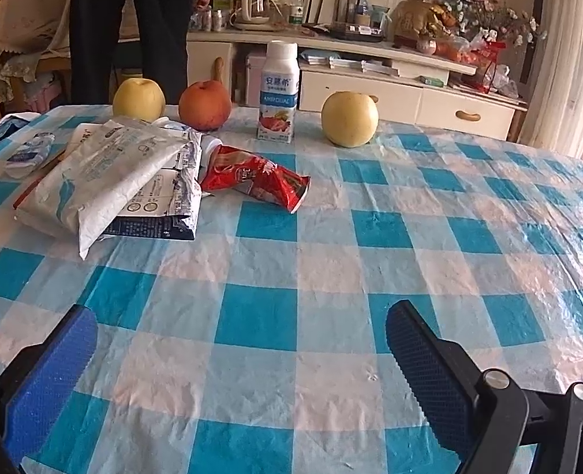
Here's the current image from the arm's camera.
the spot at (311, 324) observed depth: 23.8cm.
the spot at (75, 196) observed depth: 23.4cm.
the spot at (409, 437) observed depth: 18.2cm.
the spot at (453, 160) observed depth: 47.2cm.
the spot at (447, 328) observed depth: 24.3cm.
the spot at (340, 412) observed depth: 19.0cm.
